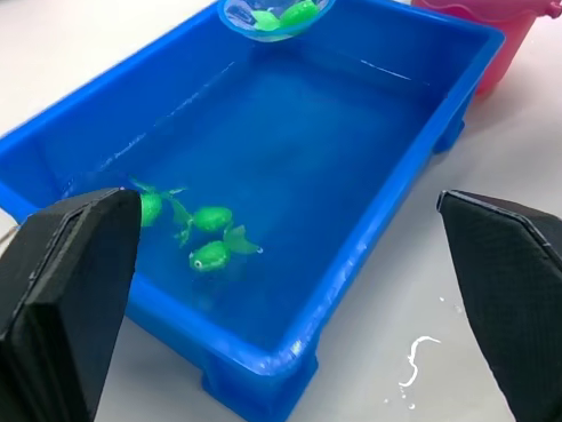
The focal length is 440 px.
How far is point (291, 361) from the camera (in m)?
0.144
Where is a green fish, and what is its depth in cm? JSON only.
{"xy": [213, 255], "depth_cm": 22.9}
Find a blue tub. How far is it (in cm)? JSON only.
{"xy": [306, 134], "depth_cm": 30.6}
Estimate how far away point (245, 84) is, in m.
0.340
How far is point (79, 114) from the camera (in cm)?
24.3
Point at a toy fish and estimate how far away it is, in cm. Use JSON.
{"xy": [210, 220], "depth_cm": 24.2}
